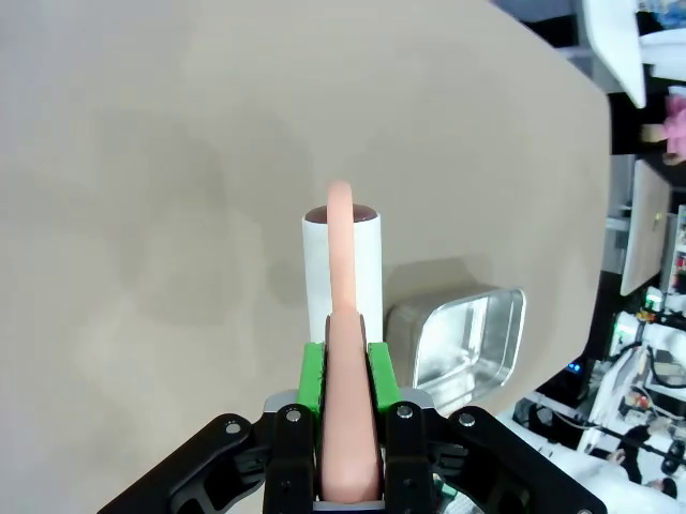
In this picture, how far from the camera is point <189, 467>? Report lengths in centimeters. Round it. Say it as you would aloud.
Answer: eight centimetres
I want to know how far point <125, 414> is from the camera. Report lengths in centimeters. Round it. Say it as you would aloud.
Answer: twenty-four centimetres
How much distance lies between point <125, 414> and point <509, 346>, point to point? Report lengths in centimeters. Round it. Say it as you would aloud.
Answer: forty-one centimetres
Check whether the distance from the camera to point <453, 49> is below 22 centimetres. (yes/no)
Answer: no
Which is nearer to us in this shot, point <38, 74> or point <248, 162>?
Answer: point <38, 74>
